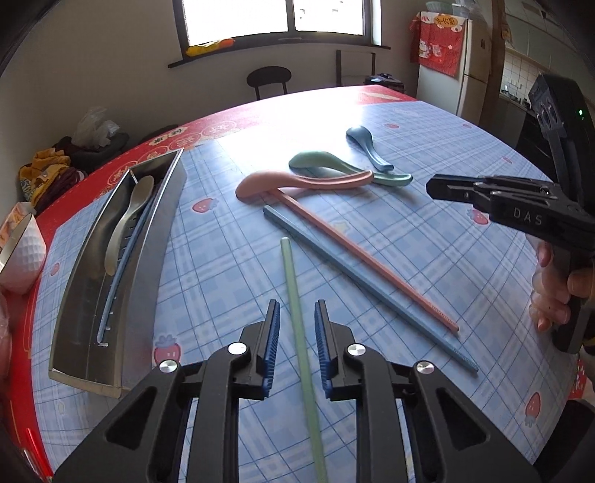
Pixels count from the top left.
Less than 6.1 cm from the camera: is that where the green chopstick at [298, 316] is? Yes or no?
No
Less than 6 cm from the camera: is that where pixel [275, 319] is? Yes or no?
No
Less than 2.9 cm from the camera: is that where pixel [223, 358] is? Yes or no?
No
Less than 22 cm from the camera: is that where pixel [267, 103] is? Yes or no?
No
